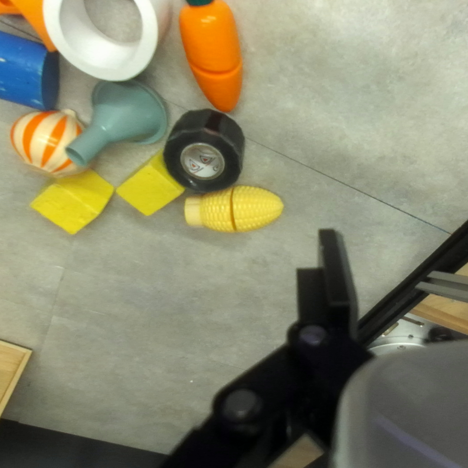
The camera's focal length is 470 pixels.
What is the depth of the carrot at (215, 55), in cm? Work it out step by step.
True size: about 3.3 cm
Endpoints: (187, 61), (240, 50)
Size in the image = sqrt((240 - 187)^2 + (61 - 50)^2) = 54 px
Depth = focal length * true size / size in the image = 470 * 3.3 / 54 = 28.7 cm
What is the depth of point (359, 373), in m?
0.080
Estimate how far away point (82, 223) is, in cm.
38.5
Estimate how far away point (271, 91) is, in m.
0.333
